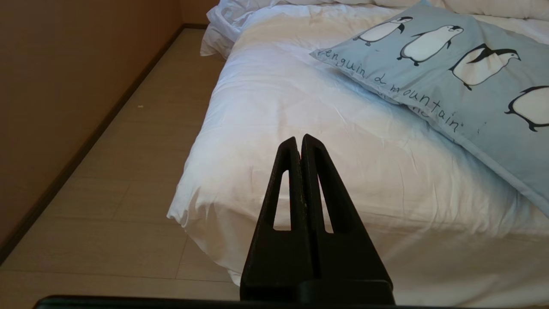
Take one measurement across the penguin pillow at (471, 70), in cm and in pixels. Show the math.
Physical size ≈ 22.6 cm
Opposite edges: (434, 127), (501, 28)
Apparent size = √((501 - 434)² + (127 - 28)²) = 120 px
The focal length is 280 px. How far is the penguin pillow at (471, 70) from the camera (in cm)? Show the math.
Distance = focal length · physical size / apparent size = 280 · 22.6 / 120 = 52.7 cm
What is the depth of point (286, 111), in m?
0.585
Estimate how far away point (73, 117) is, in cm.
123.1
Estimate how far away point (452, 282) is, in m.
0.535
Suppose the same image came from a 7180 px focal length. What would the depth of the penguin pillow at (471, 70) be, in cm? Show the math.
Distance = focal length · physical size / apparent size = 7180 · 22.6 / 120 = 1352.2 cm
